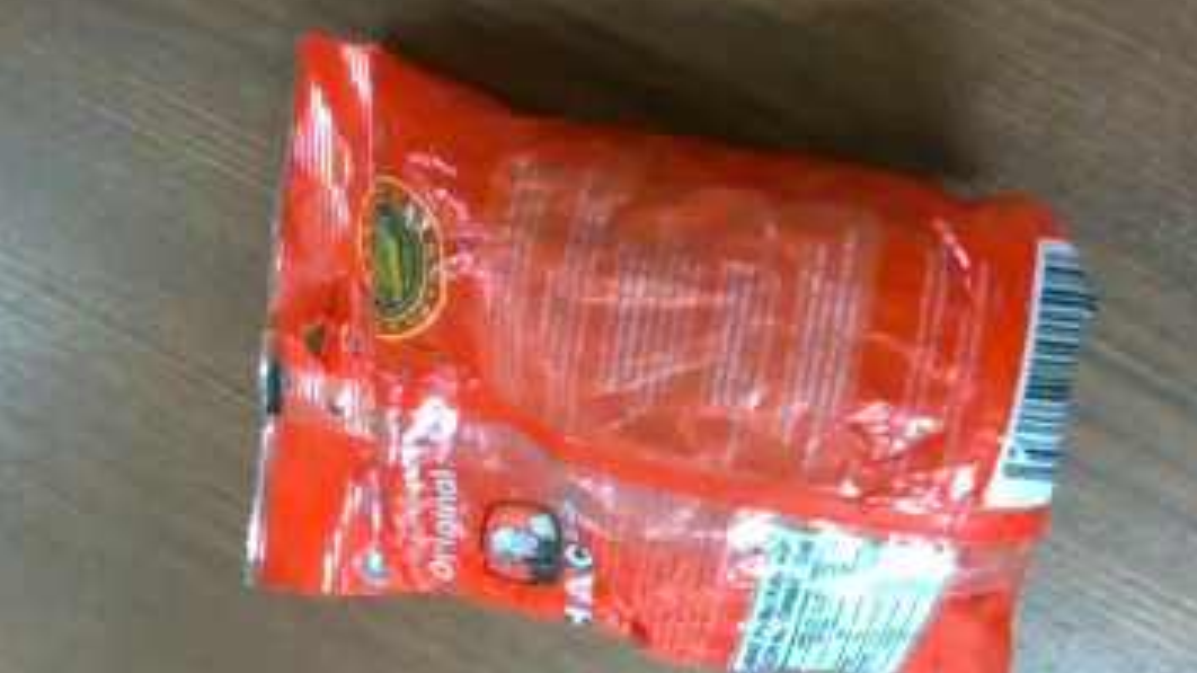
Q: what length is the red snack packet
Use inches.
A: 5.5
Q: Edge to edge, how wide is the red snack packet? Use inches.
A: 3.5
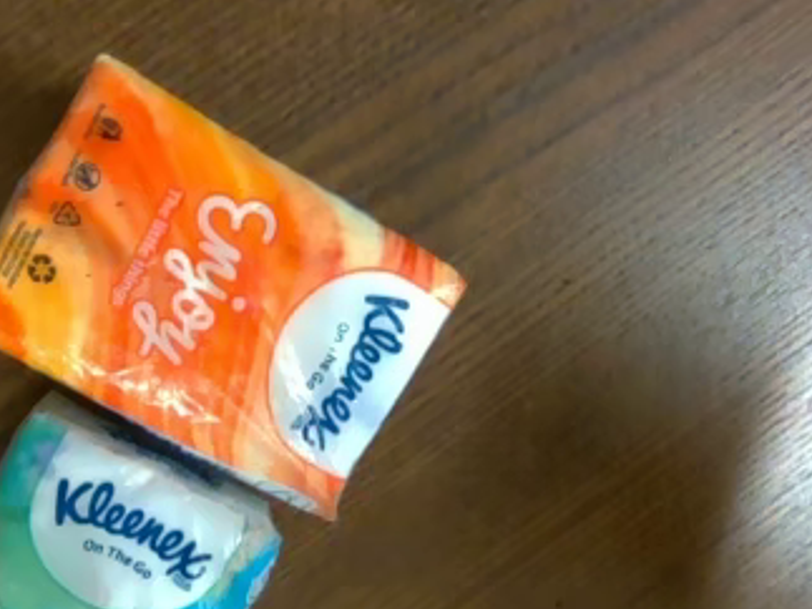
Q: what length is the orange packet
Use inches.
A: 2.9
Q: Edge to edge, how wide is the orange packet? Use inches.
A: 2.0
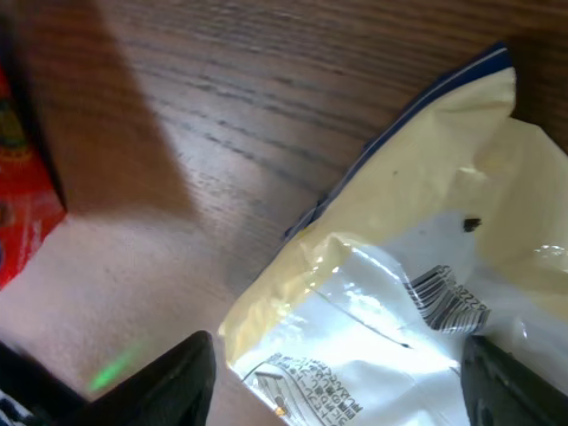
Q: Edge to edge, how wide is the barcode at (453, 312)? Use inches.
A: 0.4
